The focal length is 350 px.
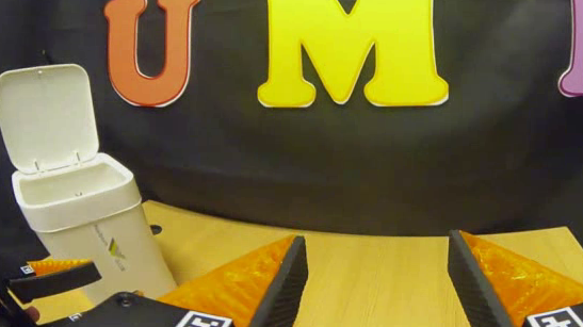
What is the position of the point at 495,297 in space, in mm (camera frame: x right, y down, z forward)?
(60, 55, 90)

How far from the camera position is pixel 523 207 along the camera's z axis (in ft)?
1.935

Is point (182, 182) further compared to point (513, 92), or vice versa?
point (182, 182)

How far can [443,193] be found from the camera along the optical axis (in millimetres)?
626

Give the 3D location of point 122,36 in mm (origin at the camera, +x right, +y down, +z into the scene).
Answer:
(-455, -322, 741)

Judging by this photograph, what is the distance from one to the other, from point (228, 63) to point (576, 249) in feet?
2.770

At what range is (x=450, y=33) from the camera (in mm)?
481

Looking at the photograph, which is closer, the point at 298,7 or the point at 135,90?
the point at 298,7

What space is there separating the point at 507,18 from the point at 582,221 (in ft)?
1.763

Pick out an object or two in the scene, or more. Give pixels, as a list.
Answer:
- bin [83, 219]

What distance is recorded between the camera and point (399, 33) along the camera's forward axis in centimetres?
51.2

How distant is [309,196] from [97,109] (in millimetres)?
645

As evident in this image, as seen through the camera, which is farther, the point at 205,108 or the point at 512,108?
the point at 205,108

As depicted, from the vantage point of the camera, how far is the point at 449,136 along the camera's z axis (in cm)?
55.3

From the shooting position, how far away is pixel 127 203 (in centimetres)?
46.5

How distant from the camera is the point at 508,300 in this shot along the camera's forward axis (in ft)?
0.284

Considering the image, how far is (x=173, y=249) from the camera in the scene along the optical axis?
0.744 m

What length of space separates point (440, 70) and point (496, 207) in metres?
0.351
